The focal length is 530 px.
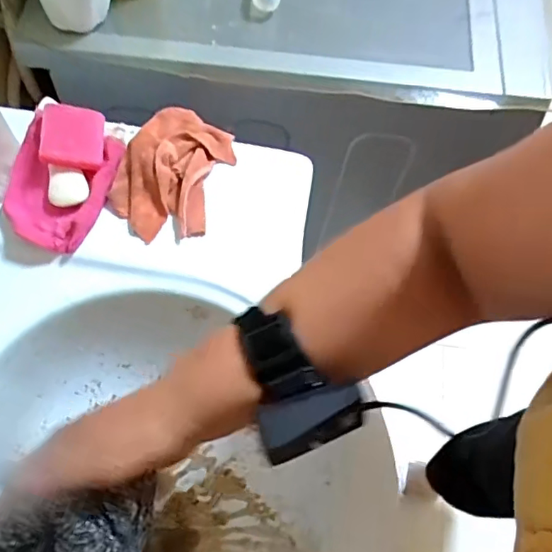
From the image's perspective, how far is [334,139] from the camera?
688 mm

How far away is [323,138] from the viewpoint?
27.11 inches

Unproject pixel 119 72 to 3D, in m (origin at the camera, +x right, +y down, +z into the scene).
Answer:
(-0.179, -0.230, 0.613)

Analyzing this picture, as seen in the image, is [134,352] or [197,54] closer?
[134,352]

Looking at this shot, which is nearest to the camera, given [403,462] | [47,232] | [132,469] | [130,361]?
[132,469]

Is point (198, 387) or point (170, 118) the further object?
point (170, 118)

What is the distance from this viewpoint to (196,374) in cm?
33.6

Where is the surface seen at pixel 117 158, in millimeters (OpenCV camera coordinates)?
(-158, -117, 530)

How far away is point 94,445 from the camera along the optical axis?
1.011 ft

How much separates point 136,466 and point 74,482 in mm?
38

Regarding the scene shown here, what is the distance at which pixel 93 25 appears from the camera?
2.004 feet

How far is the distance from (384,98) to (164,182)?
253mm

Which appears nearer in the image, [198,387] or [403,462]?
[198,387]

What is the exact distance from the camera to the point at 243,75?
59.6cm

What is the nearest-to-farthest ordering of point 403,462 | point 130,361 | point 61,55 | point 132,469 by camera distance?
point 132,469
point 130,361
point 61,55
point 403,462

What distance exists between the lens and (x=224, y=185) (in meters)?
0.546

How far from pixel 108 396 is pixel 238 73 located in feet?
1.231

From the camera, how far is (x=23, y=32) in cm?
60.2

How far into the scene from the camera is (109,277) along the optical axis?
1.606 feet

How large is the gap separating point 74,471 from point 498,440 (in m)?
0.767

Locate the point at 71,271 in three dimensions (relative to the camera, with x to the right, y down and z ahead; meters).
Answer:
(-0.192, -0.004, 0.490)

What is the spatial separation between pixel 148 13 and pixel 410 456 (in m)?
0.945

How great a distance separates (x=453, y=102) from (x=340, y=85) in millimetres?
121
